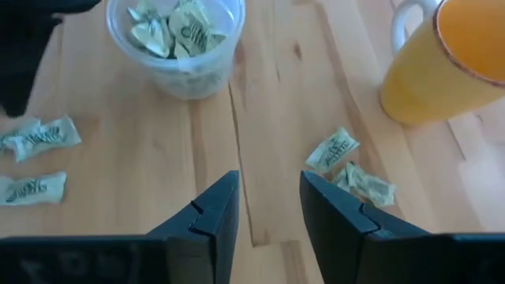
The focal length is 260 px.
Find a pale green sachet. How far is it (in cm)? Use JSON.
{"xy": [27, 192], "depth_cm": 22.0}
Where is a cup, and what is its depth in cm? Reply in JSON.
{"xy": [444, 80], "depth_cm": 19.0}
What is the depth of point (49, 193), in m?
0.222
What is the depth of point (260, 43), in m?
0.295
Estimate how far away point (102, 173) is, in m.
0.238
